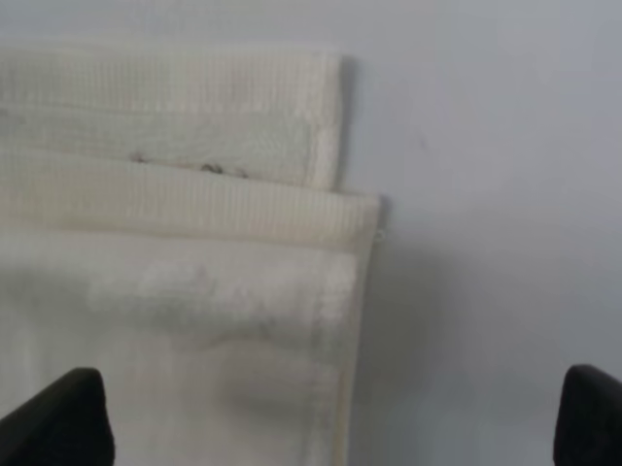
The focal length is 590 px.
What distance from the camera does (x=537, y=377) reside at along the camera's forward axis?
0.156 m

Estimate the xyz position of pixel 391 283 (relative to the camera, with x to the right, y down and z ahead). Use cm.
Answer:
(2.0, 1.3, 15.0)

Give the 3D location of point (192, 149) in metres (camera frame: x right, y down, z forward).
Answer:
(-0.029, -0.020, 0.142)

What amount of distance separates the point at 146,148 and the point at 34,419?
7.2 cm

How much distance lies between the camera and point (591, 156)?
141mm

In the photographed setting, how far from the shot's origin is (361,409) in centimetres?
16.0

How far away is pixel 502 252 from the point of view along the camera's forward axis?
14.7cm

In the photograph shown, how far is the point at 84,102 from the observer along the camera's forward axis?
0.140 m

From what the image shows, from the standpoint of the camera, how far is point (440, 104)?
0.139m

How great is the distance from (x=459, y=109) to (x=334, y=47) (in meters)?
0.032

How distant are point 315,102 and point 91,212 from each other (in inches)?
2.40

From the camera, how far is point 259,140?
141 mm

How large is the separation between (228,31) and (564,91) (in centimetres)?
7.8

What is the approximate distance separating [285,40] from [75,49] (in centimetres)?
4.8

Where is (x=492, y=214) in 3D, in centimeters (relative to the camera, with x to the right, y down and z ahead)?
(4.4, -0.5, 14.5)

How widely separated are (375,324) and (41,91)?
99 millimetres

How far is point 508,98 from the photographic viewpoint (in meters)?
0.138

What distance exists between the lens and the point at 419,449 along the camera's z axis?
0.163 metres
